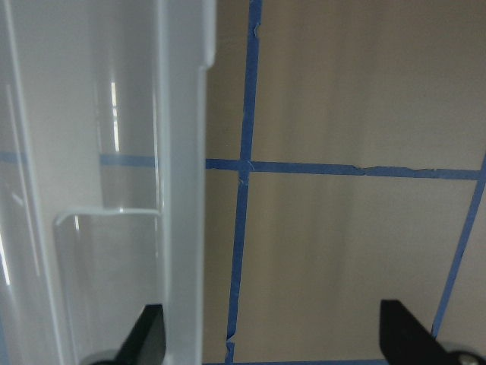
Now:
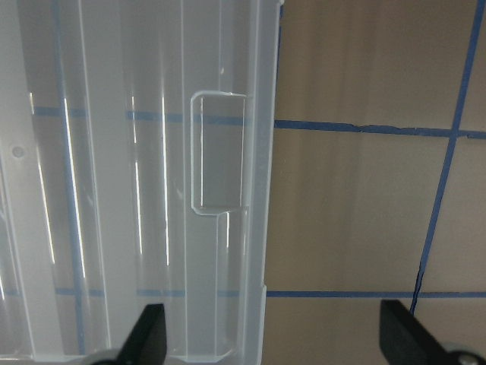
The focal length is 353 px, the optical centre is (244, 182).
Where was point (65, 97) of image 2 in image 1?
out of view
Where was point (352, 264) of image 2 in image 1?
[349, 330]
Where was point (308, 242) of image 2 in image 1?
[295, 308]
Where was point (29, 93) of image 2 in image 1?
out of view
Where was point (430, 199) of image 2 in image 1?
[449, 254]
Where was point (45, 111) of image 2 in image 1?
out of view
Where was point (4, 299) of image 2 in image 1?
out of view
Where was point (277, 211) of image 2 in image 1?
[255, 272]
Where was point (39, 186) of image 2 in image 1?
out of view
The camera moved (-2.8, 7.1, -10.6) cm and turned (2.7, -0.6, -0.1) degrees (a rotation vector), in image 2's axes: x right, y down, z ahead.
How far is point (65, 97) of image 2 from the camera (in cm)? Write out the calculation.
Same point in image 1: out of view, so can't triangulate
Depth ≈ 39.9 cm
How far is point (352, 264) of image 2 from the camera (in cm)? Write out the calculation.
Same point in image 1: (349, 330)
Lens distortion: small
With the camera's turn undone = (349, 330) rotated by (-2.7, 0.6, 0.1) degrees = (355, 351)
Shift in y = 351 − 264 = 87 px
Pixels from centre = 351 − 182 = 169 px
Depth = (focal length × move down − pixels from centre × move ahead) ÷ shift = (353 × 7.1 − 169 × (-10.6)) ÷ 87 = (2506.3 − (-1791.4)) ÷ 87 = 4297.7 ÷ 87 = 49.4 cm
